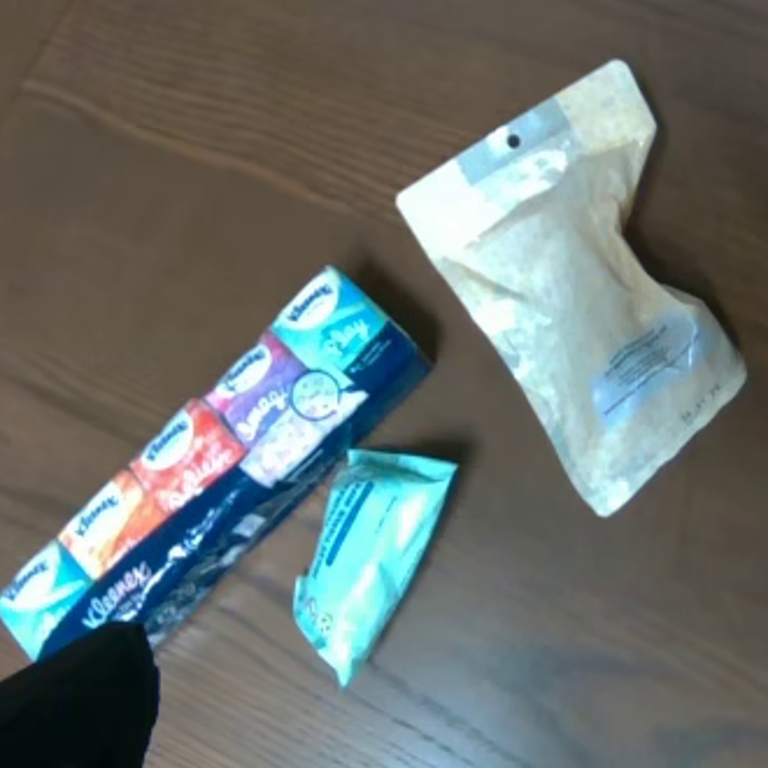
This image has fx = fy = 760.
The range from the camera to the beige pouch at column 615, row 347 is 402 millimetres.
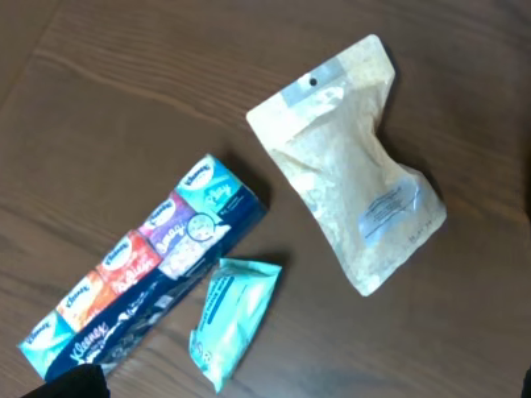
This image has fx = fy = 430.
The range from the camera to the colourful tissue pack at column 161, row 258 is 403 millimetres.
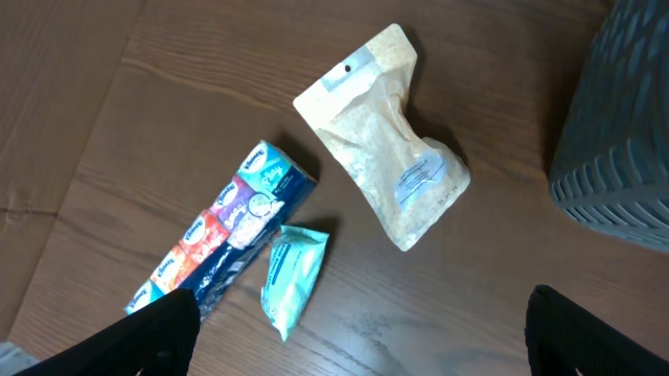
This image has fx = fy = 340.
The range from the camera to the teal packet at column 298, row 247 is 373 millimetres.
